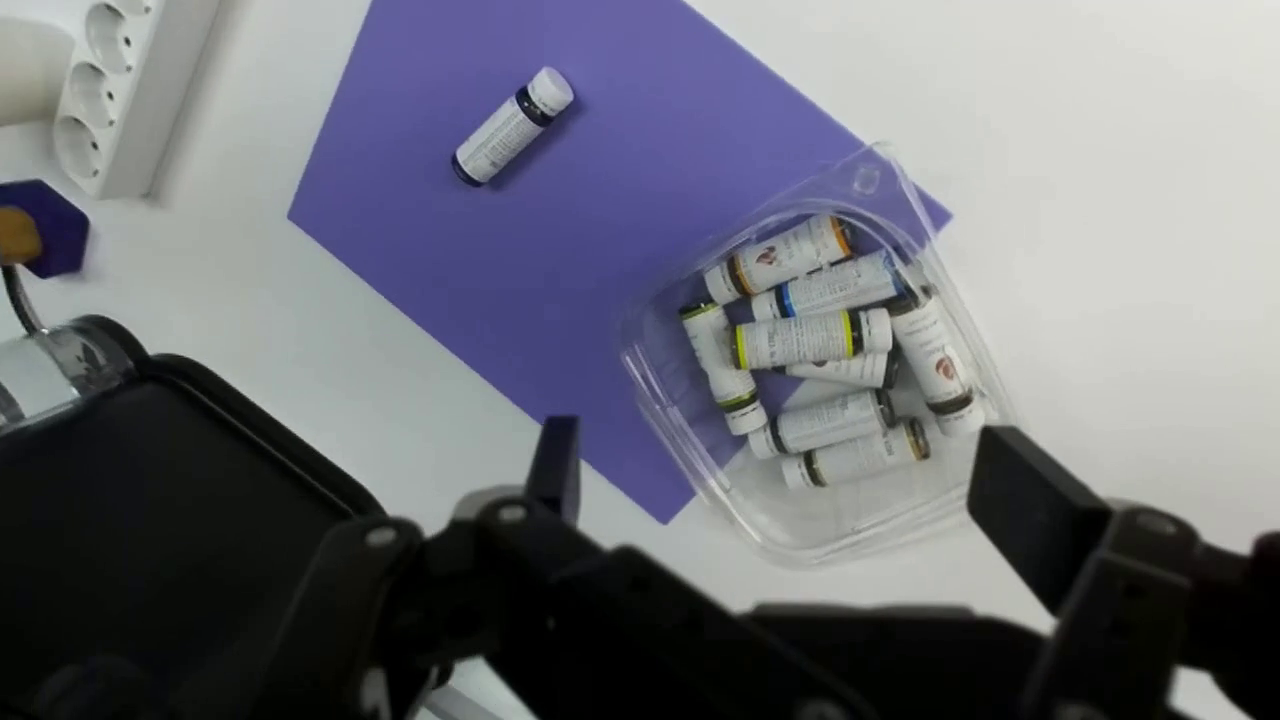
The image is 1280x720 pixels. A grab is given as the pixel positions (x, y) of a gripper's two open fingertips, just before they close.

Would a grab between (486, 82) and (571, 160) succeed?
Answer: Yes

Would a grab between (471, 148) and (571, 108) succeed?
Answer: No

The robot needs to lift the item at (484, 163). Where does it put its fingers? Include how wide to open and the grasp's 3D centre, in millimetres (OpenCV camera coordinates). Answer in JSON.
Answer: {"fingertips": [[494, 96], [544, 161]], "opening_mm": 45, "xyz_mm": [-70, -132, 415]}

